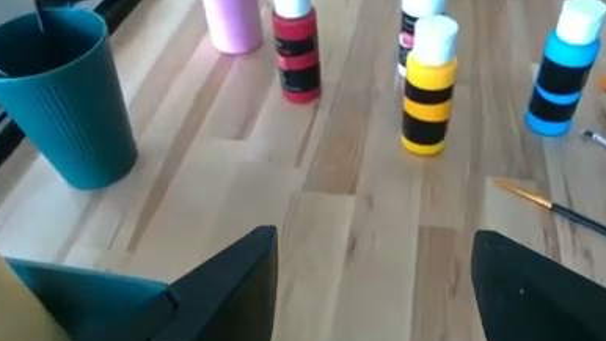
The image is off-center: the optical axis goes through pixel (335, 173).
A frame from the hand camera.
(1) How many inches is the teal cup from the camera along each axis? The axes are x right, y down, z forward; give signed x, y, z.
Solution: (-6.4, -1.7, 11.8)
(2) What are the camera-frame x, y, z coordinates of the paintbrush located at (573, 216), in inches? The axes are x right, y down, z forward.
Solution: (6.1, 1.1, 12.9)
